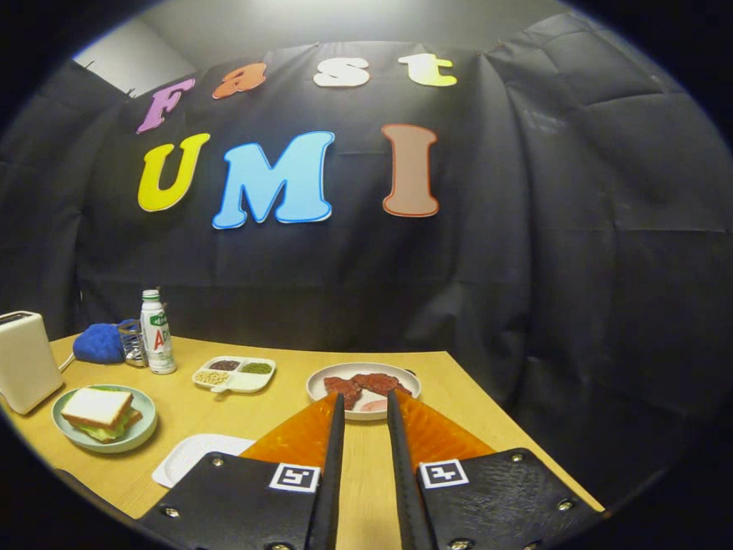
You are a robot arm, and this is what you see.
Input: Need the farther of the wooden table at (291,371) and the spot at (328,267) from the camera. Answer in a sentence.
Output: Of the two, the wooden table at (291,371) and the spot at (328,267), the farther is the spot at (328,267).
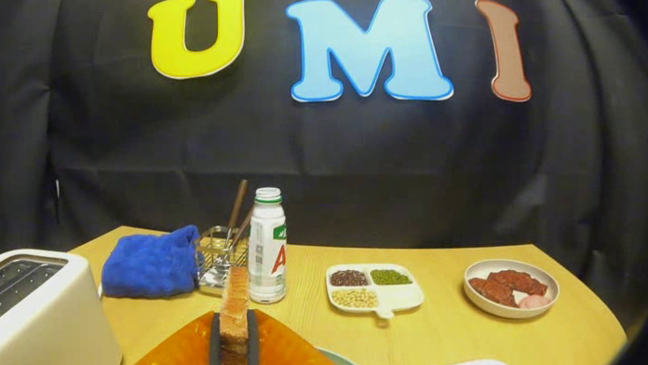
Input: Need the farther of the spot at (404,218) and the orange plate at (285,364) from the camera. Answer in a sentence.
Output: Of the two, the spot at (404,218) and the orange plate at (285,364), the farther is the spot at (404,218).
